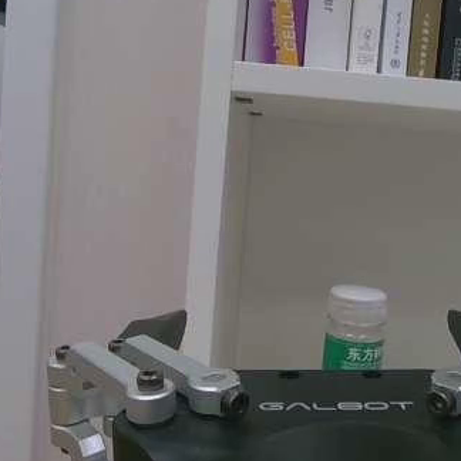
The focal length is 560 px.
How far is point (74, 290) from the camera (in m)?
0.601
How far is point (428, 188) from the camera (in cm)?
58.1
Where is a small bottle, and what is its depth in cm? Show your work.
Position in the image: (359, 312)
Endpoints: (327, 326), (384, 331)
Apparent size = √((384 - 327)² + (331 - 326)²) = 57 px
Actual size ≈ 3.7 cm
Depth = focal length · actual size / apparent size = 560 · 3.7 / 57 = 36.4 cm
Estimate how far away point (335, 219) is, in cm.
58.2
